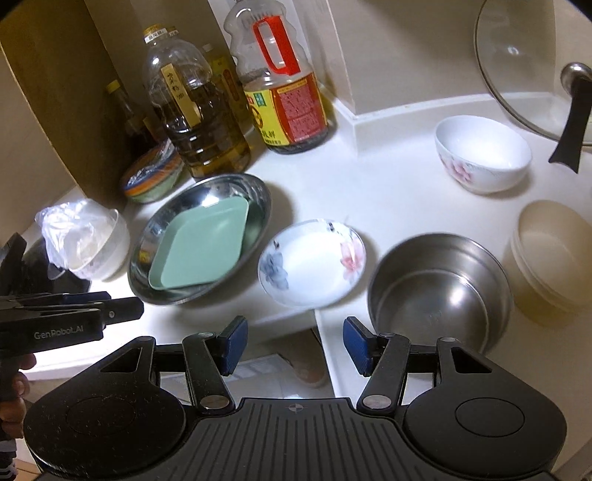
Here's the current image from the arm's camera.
> How far is the surface at (475, 243) from where the picture was taken?
7.3 in.
> i need the depth for the surface at (357, 35)
9.9 in.
> What is the distance between the camera and the surface at (65, 223)?
12.7 in.
> Please determine how far apart the surface at (362, 177) and the surface at (357, 35) are.
7.5 in.
> Please tell me the depth of the surface at (290, 94) as seen from the camera.
13.5 in.
> Which is farther out, the surface at (362, 177) or the surface at (383, 356)?
The surface at (362, 177).
> what's the real distance the surface at (383, 356) to the surface at (65, 223)
18.1 in.
